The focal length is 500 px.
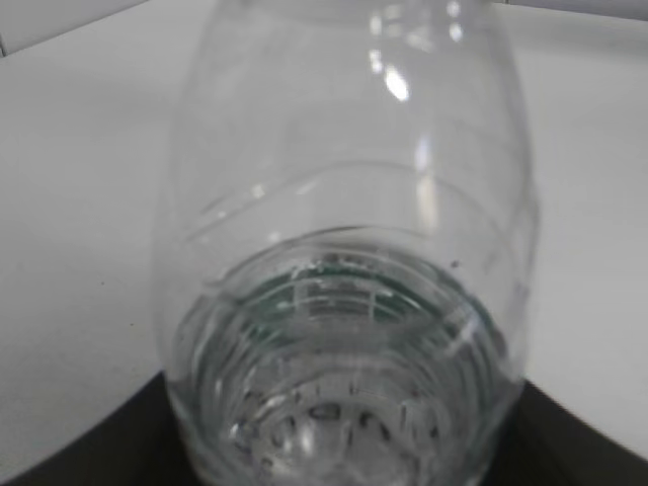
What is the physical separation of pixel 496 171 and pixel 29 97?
0.297m

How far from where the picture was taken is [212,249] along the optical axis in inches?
9.16

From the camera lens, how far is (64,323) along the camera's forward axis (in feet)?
0.633

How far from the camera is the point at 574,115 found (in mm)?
334

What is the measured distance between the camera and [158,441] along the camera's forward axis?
80 millimetres

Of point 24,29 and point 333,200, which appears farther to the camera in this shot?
point 24,29

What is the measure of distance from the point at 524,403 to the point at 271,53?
358 mm

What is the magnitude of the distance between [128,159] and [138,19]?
0.221 meters

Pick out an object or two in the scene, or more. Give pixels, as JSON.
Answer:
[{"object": "bottle", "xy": [343, 252]}]

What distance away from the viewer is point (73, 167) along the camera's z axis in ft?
0.887

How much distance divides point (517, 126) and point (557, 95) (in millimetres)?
60

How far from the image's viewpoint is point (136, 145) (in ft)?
0.947

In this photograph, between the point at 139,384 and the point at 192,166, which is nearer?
the point at 139,384

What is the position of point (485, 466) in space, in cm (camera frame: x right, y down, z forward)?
(3.1, 4.6, 9.7)

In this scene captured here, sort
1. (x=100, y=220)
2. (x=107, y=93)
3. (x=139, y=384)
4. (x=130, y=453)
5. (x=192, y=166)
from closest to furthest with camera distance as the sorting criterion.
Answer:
(x=130, y=453) < (x=139, y=384) < (x=100, y=220) < (x=192, y=166) < (x=107, y=93)

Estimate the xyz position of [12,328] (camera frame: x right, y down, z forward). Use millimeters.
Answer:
(-118, 39, 191)

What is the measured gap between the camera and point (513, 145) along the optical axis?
30.5 centimetres

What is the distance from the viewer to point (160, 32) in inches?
16.36
